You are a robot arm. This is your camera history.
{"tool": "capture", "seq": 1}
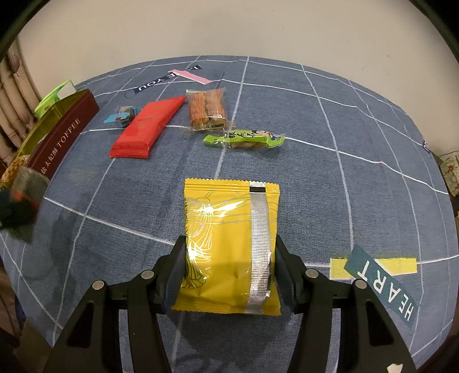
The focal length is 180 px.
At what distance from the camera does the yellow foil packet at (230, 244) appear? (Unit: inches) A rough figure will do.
4 in
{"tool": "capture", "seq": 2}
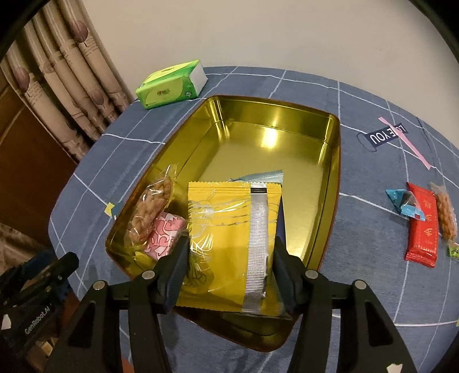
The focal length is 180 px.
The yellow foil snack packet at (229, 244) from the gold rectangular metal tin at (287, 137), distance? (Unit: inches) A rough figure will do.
7 in
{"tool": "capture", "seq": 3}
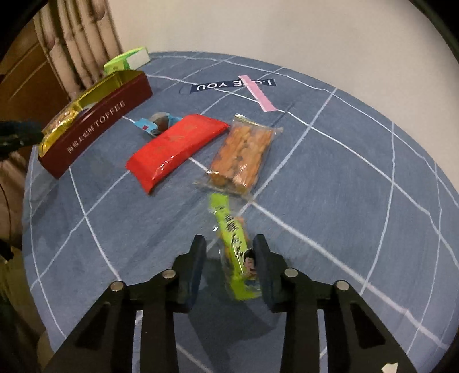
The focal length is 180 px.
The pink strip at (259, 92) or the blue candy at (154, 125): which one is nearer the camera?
The blue candy
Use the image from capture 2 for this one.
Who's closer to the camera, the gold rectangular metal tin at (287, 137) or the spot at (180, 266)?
The spot at (180, 266)
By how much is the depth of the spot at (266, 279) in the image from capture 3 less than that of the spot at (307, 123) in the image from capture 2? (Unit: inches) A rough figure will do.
5 in
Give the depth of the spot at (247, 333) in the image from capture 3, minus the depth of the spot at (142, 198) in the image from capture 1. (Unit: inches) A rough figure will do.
-2 in
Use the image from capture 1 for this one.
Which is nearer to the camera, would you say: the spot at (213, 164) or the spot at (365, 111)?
The spot at (213, 164)
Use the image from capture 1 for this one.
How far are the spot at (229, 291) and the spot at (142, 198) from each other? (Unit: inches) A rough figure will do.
4 in
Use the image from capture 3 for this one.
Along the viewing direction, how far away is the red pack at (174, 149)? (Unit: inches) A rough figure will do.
6 in
